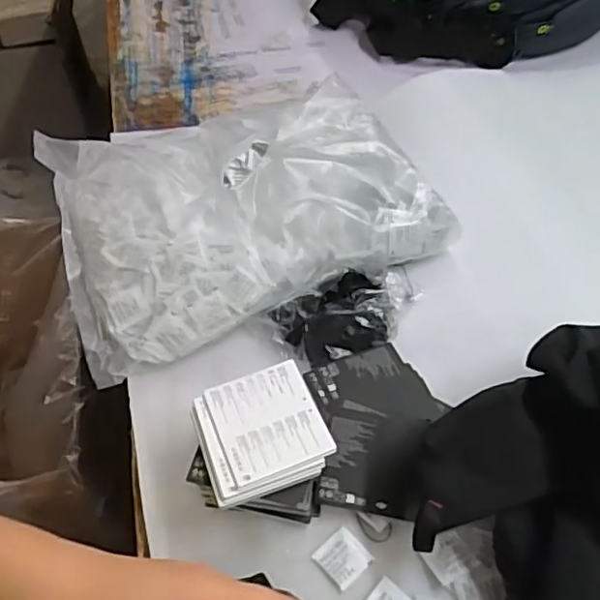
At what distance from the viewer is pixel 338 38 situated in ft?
3.899

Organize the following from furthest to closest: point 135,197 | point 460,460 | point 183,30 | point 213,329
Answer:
1. point 183,30
2. point 135,197
3. point 213,329
4. point 460,460

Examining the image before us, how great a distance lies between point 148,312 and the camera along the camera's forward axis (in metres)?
0.674

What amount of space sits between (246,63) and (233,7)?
0.243 meters

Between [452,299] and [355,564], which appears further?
[452,299]

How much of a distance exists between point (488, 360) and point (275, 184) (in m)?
0.318

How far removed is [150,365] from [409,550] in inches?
12.88

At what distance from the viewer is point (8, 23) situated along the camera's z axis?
1.903m

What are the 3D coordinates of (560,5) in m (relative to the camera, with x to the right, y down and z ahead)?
(0.460, -0.519, 1.082)

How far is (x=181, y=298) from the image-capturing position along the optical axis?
2.191 ft

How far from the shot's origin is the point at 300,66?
44.89 inches

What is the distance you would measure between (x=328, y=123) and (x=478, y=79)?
0.343m

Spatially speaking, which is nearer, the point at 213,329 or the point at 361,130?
the point at 213,329

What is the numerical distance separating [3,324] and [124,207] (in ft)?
1.395

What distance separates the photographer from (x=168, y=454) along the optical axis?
24.08 inches

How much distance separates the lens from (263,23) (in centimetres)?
123.1

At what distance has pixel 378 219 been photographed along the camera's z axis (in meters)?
0.727

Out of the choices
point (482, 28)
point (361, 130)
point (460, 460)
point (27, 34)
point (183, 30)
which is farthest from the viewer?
point (27, 34)

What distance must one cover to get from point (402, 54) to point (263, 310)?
2.149 ft

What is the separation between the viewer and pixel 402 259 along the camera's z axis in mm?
748

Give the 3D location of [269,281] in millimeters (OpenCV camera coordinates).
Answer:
(-34, -21, 685)

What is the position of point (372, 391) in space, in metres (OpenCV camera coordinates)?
(0.071, 0.090, 0.604)

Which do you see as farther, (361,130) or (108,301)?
(361,130)
